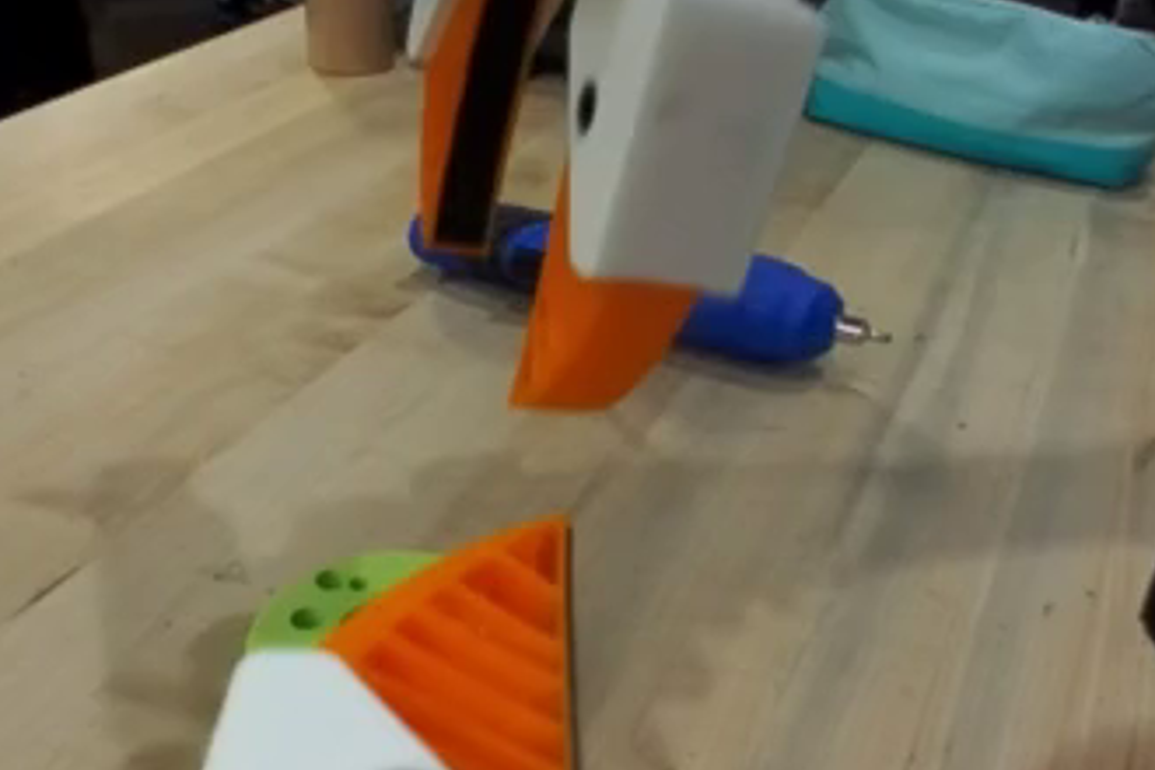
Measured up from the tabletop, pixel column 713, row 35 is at 22.6 centimetres.
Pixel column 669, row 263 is 18.9 centimetres above the tabletop.
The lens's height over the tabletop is 27.8 centimetres.
